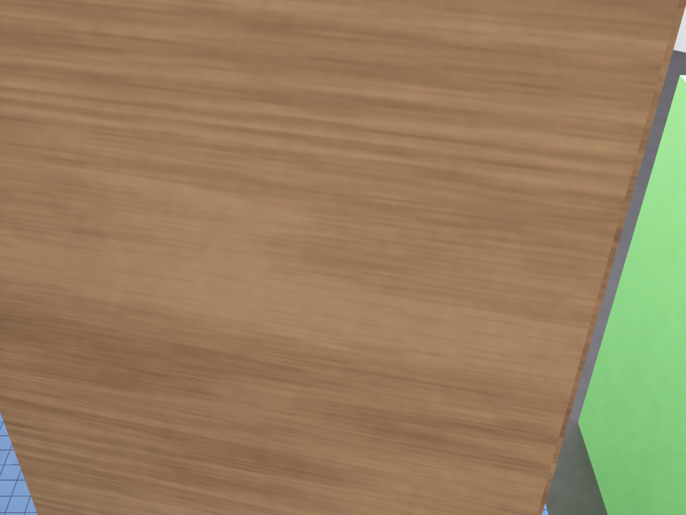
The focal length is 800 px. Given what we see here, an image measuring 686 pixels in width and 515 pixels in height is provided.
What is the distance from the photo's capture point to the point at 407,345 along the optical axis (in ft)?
1.00

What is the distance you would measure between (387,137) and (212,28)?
0.06 metres

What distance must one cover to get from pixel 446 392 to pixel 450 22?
0.15 m

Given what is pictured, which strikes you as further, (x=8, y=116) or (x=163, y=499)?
(x=163, y=499)

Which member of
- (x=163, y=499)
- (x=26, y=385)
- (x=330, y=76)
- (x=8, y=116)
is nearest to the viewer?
(x=330, y=76)

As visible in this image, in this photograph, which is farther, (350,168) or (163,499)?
(163,499)

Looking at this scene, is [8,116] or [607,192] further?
[8,116]

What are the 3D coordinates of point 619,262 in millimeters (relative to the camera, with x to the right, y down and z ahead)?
(749, 14, 2162)

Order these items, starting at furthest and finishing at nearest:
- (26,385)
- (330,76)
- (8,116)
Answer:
(26,385), (8,116), (330,76)

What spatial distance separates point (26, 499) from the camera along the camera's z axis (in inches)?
29.36

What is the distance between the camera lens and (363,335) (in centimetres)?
30.7

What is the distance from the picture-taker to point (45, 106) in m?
0.28

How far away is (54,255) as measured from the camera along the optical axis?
319mm

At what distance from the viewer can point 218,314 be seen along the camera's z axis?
1.044 ft

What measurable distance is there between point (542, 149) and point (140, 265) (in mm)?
160

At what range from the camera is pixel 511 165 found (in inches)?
9.82

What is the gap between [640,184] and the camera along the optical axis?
247.9 cm

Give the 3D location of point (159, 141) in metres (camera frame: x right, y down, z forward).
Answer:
(-0.063, -0.040, 0.274)

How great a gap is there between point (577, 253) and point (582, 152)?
0.04 metres

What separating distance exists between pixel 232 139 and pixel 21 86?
76mm

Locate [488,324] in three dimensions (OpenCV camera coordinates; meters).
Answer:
(0.053, 0.024, 0.290)

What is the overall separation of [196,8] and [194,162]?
5.5 centimetres

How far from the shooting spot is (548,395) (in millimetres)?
304
